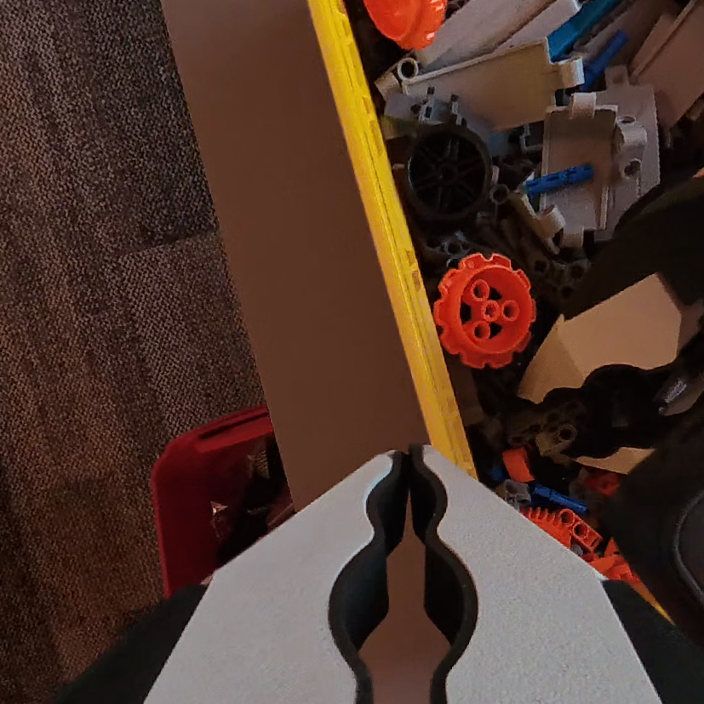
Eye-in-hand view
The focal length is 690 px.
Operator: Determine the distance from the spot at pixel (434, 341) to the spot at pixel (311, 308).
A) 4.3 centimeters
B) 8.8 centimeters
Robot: B
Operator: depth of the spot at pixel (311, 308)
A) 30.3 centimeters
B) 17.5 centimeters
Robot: A
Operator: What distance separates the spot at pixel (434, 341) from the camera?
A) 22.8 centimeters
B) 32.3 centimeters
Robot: A
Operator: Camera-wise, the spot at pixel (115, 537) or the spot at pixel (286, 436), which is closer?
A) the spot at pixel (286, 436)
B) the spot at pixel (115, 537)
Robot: A
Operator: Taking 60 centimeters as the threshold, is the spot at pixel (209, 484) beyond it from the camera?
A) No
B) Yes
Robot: B
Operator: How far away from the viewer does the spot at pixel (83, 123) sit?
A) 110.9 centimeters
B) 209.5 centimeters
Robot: A
